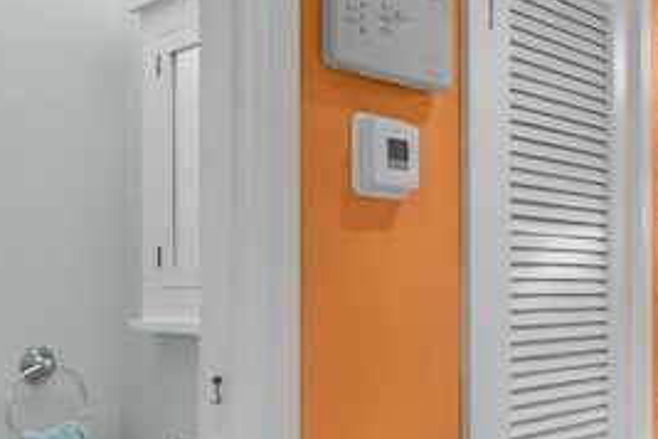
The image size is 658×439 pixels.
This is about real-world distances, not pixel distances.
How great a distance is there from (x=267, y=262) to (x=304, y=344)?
0.44 feet

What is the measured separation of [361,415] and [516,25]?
2.52 ft

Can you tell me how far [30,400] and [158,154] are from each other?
63 cm

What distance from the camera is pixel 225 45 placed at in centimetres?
125

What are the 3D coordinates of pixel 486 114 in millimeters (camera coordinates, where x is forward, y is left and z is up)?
(1539, -271, 178)

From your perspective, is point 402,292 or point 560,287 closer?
point 402,292

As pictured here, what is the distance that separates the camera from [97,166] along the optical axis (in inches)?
87.5

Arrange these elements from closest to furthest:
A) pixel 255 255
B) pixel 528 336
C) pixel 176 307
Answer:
pixel 255 255 → pixel 528 336 → pixel 176 307

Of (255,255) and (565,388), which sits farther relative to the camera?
(565,388)

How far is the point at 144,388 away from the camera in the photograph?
2189 mm

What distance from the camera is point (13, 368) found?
207 cm

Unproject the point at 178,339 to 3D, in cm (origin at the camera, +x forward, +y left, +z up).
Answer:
(210, 34, -28)

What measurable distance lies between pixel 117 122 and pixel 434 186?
1056mm

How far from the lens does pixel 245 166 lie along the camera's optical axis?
4.01ft

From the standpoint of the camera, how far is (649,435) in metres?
1.92

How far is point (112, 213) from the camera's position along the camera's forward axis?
7.38ft

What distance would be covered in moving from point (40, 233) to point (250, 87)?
1.07 meters

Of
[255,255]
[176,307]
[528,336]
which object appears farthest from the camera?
[176,307]

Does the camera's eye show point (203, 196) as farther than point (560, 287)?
No

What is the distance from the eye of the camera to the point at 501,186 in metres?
1.56

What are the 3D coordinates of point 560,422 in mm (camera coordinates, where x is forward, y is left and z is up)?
(1680, -445, -390)

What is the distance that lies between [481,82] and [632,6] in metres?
0.62

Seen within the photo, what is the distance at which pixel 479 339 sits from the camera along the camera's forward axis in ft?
4.92
